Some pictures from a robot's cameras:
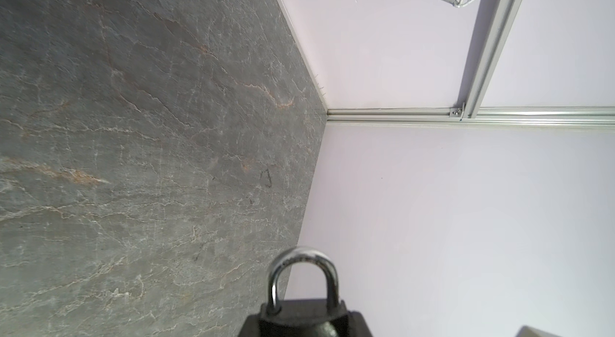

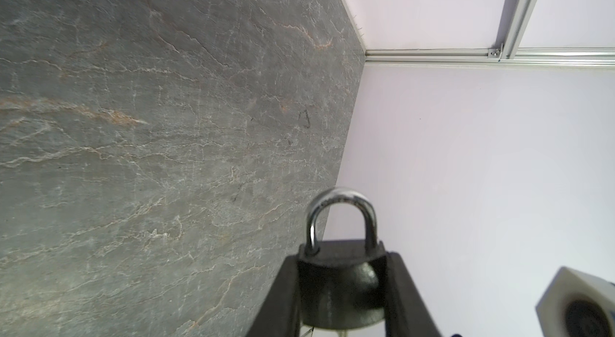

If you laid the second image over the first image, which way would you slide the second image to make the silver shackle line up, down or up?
down
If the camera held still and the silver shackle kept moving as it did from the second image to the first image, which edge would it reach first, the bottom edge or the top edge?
the bottom edge
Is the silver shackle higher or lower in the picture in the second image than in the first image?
higher
